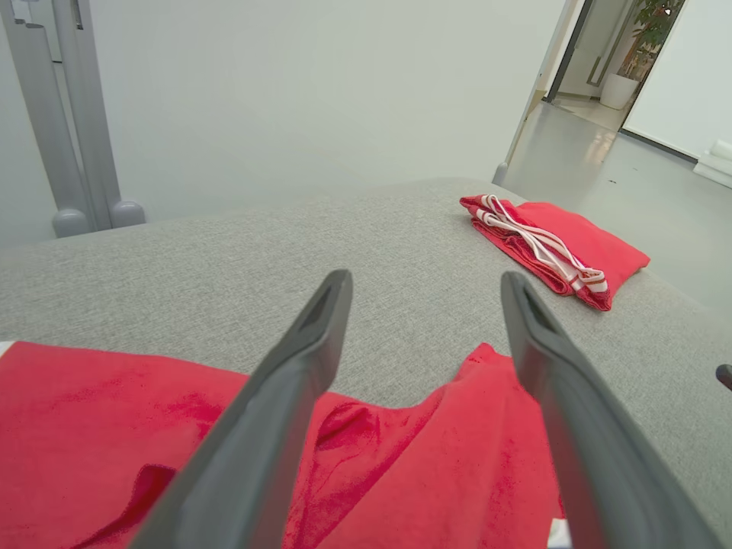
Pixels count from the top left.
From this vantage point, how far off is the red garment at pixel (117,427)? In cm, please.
16.8

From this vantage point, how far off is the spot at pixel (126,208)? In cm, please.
58.8

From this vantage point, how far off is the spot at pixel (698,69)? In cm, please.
225.7

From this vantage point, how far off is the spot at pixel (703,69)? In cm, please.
223.4

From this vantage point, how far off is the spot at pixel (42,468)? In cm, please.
15.2

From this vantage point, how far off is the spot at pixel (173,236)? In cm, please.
32.5

